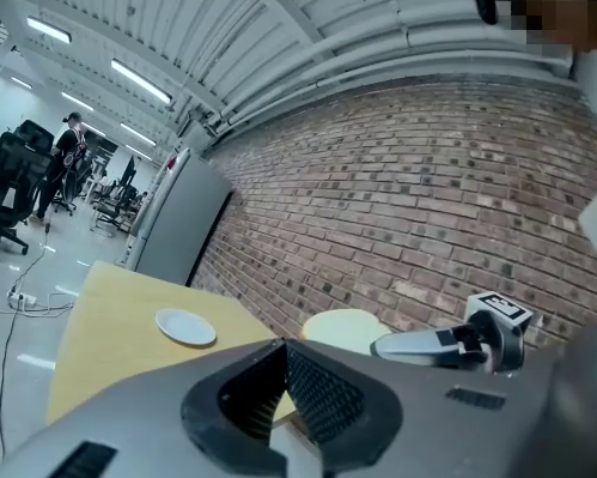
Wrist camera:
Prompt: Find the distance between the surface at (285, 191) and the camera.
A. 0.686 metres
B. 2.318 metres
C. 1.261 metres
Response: C

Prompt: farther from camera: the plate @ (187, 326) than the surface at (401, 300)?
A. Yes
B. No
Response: B

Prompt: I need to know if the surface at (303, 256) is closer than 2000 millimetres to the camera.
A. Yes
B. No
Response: A

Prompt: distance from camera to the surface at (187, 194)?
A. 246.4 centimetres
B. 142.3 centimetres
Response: B

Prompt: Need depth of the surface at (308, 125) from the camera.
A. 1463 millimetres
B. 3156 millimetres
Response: A

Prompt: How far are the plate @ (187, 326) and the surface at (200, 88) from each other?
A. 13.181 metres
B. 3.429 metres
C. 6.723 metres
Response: B

